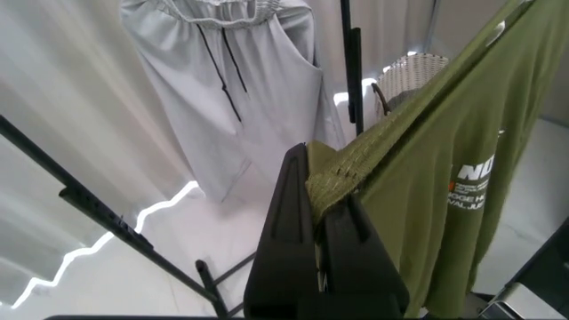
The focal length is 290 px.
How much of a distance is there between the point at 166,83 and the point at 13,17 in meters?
0.642

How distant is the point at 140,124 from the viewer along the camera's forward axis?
119.8cm

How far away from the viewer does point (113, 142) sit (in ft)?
3.870

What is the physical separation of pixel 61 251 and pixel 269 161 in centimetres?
124.1

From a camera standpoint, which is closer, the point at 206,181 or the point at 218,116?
the point at 218,116

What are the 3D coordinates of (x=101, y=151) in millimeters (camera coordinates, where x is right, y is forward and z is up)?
(-743, 1176, 39)

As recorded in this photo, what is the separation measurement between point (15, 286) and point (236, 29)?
60.81 inches

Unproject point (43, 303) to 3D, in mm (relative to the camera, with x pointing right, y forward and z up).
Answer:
(-1054, 1254, -627)

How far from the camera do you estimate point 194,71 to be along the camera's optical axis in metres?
0.565

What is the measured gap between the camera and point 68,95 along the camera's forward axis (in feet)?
3.300

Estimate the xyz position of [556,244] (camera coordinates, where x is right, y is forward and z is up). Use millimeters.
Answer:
(514, 538, -158)

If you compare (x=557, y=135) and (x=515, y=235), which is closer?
(x=515, y=235)

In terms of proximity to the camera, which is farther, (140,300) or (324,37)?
(324,37)

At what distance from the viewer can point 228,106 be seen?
61.6 cm

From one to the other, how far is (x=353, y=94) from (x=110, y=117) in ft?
3.031

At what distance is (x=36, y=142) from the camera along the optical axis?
102.6 cm

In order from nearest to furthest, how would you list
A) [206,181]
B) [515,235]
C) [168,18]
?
[168,18], [206,181], [515,235]

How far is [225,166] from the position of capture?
0.812 metres

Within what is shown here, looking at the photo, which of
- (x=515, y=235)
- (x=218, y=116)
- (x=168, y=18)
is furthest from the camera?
(x=515, y=235)

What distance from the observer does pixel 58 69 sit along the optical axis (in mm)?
947

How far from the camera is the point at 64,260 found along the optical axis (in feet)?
4.392

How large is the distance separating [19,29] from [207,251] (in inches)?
38.88

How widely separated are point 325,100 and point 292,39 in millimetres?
141
